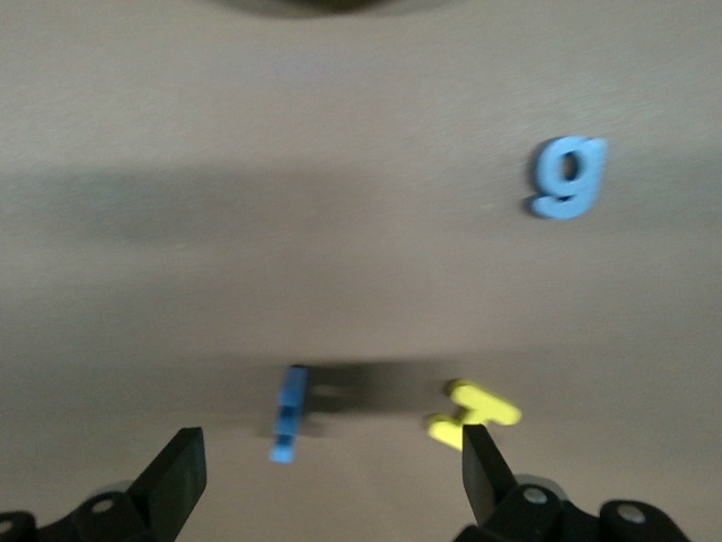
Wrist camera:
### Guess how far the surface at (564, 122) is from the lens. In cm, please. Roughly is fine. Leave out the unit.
18

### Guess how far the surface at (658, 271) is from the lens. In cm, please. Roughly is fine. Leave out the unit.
19

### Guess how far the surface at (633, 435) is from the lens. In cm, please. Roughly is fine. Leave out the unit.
21

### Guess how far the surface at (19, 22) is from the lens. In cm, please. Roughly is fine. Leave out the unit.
17

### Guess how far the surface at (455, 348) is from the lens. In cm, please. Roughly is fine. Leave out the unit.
20

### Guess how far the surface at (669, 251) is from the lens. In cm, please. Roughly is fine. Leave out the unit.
19

